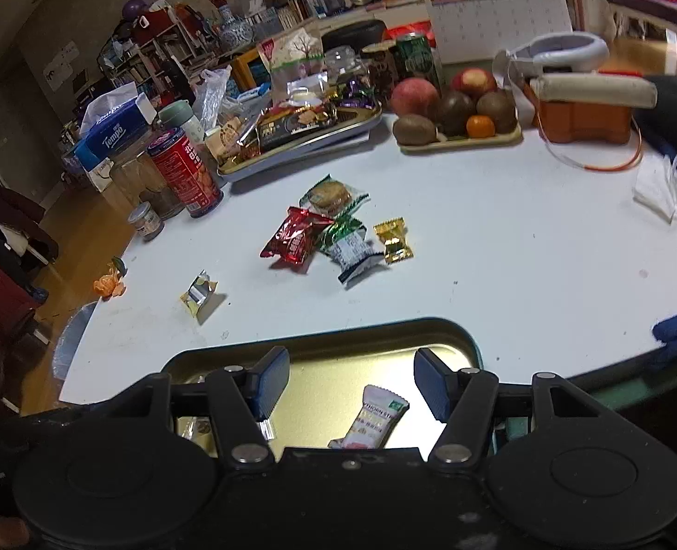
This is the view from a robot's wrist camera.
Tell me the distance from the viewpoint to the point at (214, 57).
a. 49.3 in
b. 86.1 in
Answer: b.
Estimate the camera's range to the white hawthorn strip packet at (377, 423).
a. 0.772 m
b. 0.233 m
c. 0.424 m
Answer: b.
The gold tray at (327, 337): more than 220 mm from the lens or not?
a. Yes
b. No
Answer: a.
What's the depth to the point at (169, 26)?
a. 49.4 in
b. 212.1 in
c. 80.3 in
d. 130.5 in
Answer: c.
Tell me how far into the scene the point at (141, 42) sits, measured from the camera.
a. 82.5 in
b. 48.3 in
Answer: a.
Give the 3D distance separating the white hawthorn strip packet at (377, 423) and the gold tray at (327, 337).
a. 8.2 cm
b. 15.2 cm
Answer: a.
